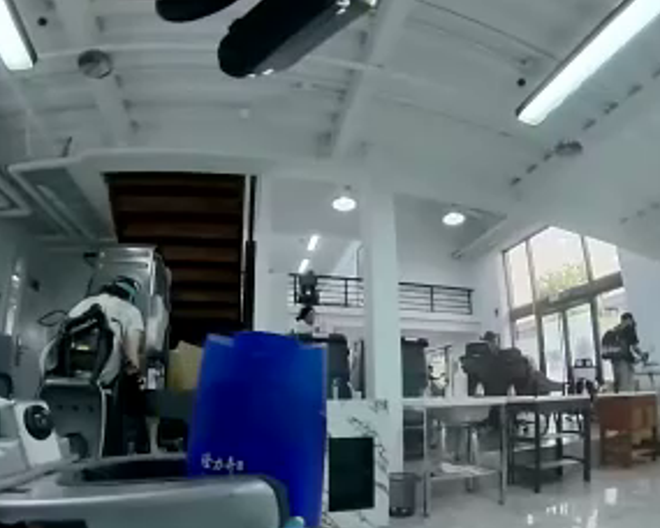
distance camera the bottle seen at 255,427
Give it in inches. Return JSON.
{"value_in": 4.2}
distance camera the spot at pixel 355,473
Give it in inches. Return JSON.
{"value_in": 64.8}
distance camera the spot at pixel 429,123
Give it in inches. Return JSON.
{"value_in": 108.0}
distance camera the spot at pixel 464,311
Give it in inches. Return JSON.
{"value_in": 188.1}
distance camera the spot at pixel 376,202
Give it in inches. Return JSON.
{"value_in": 111.3}
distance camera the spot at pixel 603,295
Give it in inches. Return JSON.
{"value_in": 163.9}
